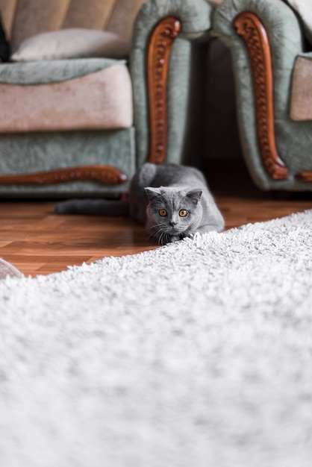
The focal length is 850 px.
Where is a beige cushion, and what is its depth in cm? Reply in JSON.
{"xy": [71, 45], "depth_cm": 296.3}
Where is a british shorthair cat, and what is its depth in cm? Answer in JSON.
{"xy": [161, 203], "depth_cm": 223.7}
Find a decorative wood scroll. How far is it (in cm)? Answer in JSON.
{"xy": [261, 89], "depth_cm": 271.7}
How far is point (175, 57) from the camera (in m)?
2.775
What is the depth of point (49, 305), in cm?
175.4
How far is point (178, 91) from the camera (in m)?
2.808
